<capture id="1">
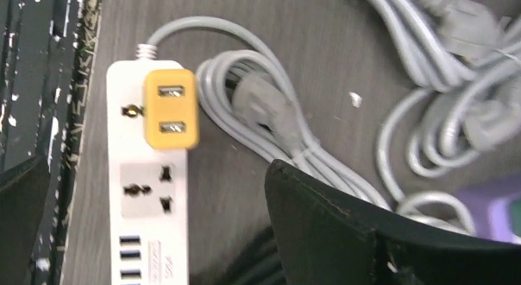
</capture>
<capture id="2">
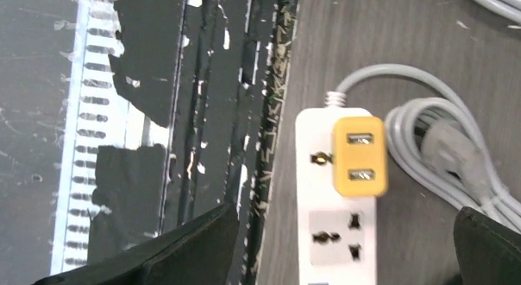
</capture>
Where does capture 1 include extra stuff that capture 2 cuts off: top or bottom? Bottom.
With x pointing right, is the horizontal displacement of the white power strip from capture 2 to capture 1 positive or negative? Negative.
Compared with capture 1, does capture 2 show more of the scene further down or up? Up.
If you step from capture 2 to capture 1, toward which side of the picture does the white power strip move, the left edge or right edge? Left edge.
